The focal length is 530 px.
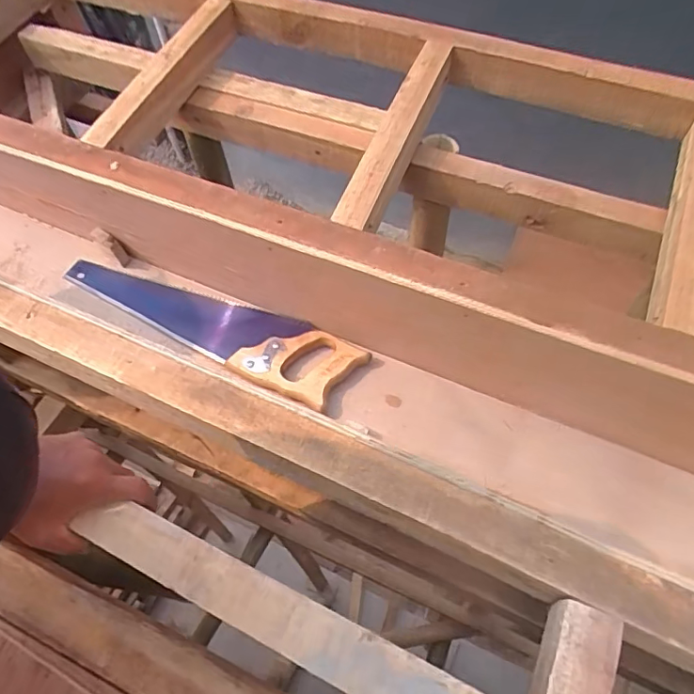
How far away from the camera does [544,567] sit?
0.48 meters

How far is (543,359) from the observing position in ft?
2.15

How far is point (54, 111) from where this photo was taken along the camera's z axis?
1.07 meters

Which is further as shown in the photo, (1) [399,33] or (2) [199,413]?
(1) [399,33]

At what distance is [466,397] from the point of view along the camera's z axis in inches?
30.83

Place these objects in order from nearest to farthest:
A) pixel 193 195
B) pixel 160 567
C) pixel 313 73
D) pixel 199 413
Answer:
pixel 160 567 < pixel 199 413 < pixel 193 195 < pixel 313 73

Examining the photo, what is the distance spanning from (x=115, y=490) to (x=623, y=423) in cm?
60.9

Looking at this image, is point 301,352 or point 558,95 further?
point 558,95

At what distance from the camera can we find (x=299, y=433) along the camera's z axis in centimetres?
55.1

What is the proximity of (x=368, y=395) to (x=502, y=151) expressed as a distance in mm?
839

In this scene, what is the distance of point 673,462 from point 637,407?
121mm

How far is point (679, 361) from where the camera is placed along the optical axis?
0.59 m

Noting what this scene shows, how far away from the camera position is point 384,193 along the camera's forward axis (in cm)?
72.8

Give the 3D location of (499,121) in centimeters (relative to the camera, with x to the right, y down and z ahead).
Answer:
(35.2, -51.8, 121.1)

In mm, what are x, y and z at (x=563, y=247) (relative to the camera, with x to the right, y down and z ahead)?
(358, -164, 870)

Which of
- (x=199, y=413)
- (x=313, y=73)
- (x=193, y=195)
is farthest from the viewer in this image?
(x=313, y=73)

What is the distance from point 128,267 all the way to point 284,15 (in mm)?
524

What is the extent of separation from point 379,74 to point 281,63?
0.21 metres

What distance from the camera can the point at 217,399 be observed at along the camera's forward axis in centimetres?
57.2

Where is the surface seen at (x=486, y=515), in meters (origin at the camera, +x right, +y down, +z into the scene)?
(0.134, 0.162, 0.504)

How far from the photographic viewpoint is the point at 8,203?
3.260ft

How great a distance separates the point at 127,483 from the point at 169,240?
1.499 feet

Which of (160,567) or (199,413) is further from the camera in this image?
(199,413)
